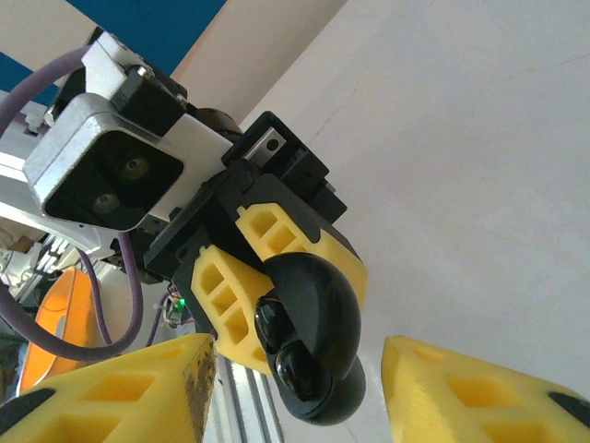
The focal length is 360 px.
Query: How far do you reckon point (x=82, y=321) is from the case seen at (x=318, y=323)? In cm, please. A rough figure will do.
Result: around 72 cm
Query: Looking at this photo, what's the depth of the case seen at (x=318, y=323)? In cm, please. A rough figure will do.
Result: around 10 cm
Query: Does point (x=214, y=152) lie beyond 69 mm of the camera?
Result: yes
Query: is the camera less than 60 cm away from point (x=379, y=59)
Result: yes
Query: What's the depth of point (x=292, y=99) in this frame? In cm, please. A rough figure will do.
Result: around 57 cm
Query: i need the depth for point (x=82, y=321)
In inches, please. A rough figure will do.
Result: around 27 in
